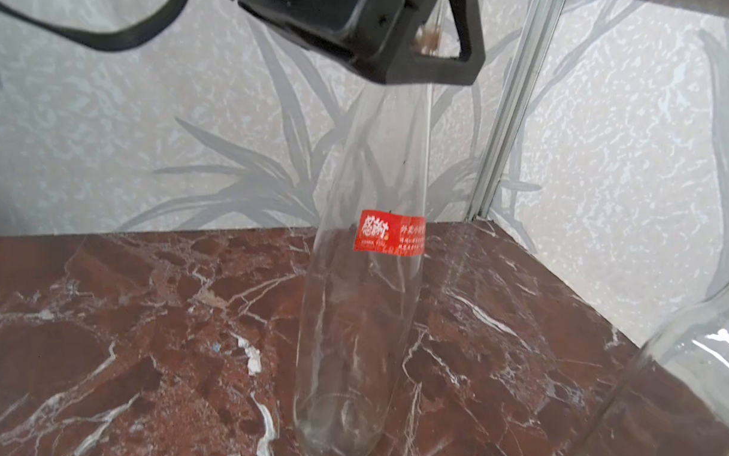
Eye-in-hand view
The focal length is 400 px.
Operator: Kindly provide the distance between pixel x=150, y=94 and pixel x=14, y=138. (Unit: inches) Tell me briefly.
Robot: The straight-line distance between pixel x=150, y=94 and pixel x=14, y=138 is 5.7in.
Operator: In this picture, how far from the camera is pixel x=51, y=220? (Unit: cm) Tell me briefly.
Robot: The distance between the lens and pixel x=51, y=220 is 52.9cm.
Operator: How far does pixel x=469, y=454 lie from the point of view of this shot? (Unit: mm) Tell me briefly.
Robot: The distance from the camera to pixel x=469, y=454 is 322mm.
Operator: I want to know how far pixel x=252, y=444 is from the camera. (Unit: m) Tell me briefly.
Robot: Pixel x=252, y=444 is at a depth of 0.302m.
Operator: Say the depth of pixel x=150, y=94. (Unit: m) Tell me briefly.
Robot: From where the picture was taken, pixel x=150, y=94 is about 0.510m away.
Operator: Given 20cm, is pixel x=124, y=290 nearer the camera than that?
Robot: Nope.
